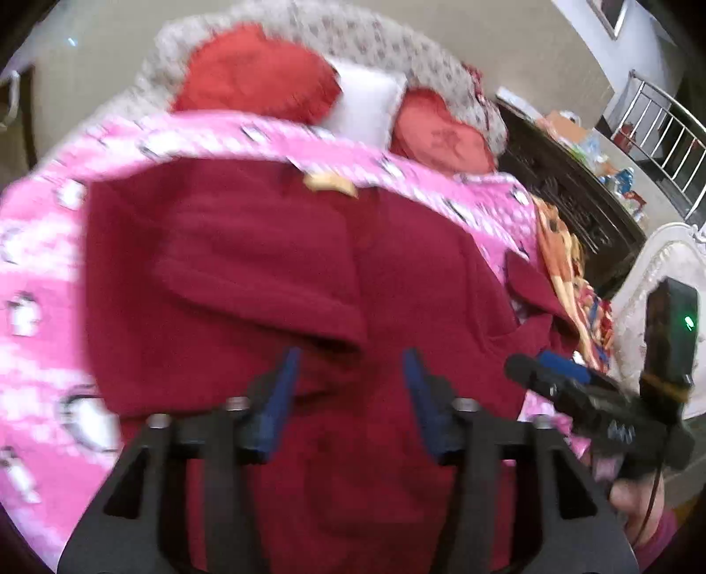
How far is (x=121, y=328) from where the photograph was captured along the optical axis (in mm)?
131

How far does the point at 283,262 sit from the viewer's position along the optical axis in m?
0.192

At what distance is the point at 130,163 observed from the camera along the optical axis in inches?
7.54

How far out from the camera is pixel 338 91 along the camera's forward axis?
0.514m

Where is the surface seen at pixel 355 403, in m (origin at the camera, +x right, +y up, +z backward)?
(0.005, -0.082, -0.184)

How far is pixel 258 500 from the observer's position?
12.4 cm

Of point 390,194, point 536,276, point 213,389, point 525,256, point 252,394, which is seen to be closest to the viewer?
point 252,394

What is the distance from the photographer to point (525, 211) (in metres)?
0.455

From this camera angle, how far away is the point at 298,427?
0.535ft

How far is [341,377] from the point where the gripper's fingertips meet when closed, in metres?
0.053

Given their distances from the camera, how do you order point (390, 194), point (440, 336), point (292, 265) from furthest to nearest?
point (390, 194) → point (440, 336) → point (292, 265)

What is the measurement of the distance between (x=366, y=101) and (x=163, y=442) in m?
0.760

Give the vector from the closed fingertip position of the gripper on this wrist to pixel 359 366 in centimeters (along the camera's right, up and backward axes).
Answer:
(0.8, -2.0, -5.7)

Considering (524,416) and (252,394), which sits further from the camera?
(524,416)

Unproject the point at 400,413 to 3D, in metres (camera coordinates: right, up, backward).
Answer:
(0.039, -0.094, -0.189)

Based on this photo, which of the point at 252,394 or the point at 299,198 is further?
the point at 299,198

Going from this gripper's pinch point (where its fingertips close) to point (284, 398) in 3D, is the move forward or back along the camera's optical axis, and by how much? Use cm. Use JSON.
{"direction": "back", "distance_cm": 4.0}

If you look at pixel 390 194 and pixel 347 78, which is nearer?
pixel 390 194

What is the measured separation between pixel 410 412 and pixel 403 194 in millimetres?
234

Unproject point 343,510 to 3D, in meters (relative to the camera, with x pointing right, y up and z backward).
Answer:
(-0.004, -0.145, -0.135)

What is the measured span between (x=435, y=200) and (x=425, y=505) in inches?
12.86

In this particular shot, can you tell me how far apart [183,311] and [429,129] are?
82.3cm

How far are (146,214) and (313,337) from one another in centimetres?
15.2

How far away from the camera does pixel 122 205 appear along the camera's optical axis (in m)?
0.129

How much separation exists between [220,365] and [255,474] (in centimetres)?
7.4

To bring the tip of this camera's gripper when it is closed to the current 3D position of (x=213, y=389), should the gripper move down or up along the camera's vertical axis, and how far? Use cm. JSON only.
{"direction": "down", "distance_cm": 2.5}

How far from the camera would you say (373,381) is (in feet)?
0.627
